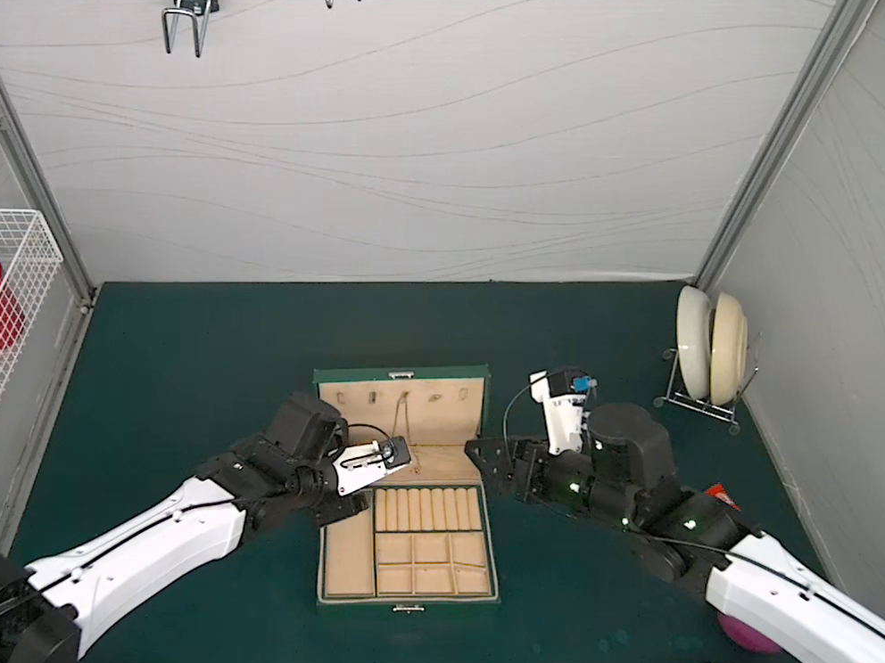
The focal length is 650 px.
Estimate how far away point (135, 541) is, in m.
0.508
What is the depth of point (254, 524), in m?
0.612
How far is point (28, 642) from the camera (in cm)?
41.7
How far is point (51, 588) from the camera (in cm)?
45.0
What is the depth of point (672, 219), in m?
1.171
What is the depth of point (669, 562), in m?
0.559
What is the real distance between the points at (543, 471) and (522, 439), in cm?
4.2
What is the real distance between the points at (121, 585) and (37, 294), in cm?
43.1
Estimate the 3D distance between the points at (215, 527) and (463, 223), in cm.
78.9
